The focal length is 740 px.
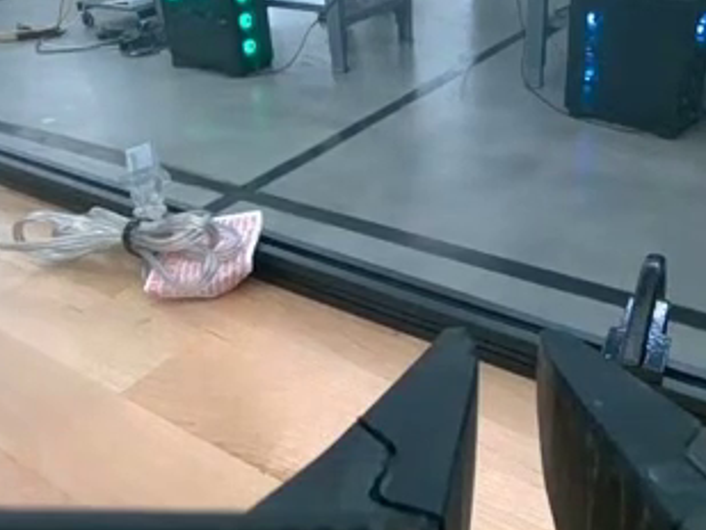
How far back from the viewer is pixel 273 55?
330.5cm

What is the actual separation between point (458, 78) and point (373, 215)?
115.5 cm

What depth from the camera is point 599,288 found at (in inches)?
64.05

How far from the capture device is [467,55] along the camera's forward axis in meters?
3.17

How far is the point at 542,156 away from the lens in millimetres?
2247

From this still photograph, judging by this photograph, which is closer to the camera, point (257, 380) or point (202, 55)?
point (257, 380)

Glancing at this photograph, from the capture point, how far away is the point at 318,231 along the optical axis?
6.477ft

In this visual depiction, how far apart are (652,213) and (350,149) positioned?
0.98 m

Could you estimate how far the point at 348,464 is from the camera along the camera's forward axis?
68mm

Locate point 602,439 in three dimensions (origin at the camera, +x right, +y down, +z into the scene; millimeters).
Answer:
(25, 18, 73)

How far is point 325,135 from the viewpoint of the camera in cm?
252.1

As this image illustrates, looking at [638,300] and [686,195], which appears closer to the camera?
[638,300]

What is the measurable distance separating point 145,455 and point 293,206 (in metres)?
1.80

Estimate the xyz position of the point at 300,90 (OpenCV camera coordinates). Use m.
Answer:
(-0.195, -0.676, 2.917)

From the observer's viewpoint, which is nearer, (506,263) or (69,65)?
(506,263)

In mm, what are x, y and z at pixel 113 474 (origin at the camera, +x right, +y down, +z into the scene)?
(-95, 84, 310)

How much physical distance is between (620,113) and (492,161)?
1.757ft

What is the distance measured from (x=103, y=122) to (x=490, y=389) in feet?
8.78

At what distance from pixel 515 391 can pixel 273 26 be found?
11.861ft

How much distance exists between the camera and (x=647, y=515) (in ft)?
0.20

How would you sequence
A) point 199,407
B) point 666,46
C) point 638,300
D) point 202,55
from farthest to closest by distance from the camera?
point 202,55
point 666,46
point 199,407
point 638,300

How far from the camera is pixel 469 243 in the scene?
185.5cm

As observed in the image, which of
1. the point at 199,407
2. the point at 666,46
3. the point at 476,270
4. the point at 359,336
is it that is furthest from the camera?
the point at 666,46
